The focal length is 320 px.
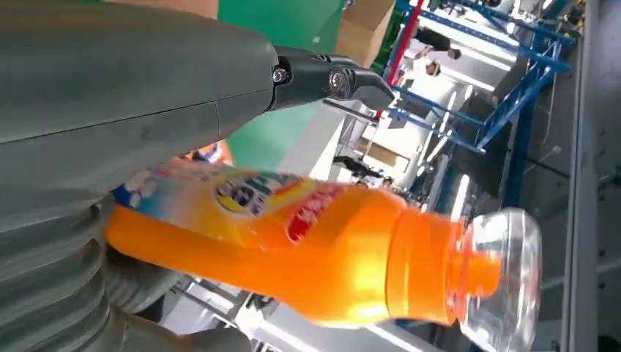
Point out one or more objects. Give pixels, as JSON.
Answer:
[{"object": "bottle", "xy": [293, 249]}]

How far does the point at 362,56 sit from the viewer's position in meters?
0.991
